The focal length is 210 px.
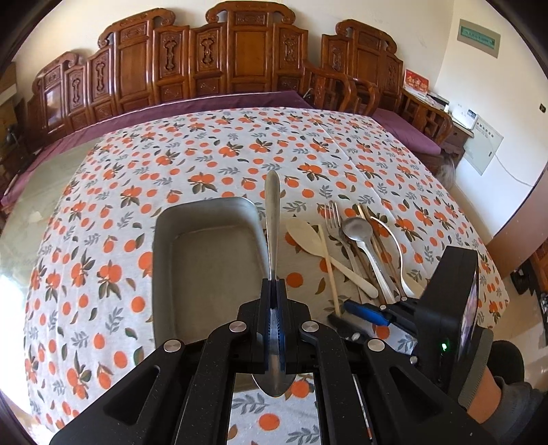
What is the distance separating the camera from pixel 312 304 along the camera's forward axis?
9.22 inches

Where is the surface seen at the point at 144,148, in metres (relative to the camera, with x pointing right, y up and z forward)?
(-0.315, 0.207, 0.412)

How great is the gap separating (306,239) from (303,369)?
229 millimetres

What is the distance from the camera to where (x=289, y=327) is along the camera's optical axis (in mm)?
82

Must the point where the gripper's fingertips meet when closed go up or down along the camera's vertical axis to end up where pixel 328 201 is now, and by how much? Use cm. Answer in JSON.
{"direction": "up", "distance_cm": 8.8}

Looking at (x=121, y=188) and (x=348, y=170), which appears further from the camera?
(x=348, y=170)

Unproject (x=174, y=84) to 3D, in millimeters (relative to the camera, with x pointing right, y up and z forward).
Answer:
(-569, 854, 887)

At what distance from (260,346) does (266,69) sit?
1340 mm

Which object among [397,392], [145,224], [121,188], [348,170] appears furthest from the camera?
[348,170]

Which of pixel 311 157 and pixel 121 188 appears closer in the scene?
pixel 121 188

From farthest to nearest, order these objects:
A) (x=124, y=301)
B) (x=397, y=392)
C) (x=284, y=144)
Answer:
(x=284, y=144) > (x=124, y=301) > (x=397, y=392)

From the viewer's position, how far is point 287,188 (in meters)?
0.35

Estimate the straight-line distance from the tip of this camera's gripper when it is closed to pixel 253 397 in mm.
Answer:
137

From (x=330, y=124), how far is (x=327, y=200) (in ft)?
1.17

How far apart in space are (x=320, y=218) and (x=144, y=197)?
0.983ft

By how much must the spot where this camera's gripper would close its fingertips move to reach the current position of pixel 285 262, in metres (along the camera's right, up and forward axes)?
(0.015, -0.002, 0.136)

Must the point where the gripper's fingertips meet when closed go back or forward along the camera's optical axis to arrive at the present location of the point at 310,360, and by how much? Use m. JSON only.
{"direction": "back", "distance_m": 0.065}

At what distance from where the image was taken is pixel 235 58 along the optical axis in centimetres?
88.1

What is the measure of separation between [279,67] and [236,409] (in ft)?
4.65

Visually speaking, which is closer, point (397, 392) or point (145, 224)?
point (397, 392)

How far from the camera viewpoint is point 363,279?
0.26 metres

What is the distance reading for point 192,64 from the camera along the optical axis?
843 millimetres

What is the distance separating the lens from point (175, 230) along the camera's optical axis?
0.26 meters

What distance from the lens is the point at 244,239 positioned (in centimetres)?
27.8

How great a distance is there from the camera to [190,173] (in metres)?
0.36

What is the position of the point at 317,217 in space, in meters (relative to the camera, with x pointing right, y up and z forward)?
(0.067, 0.024, 0.318)
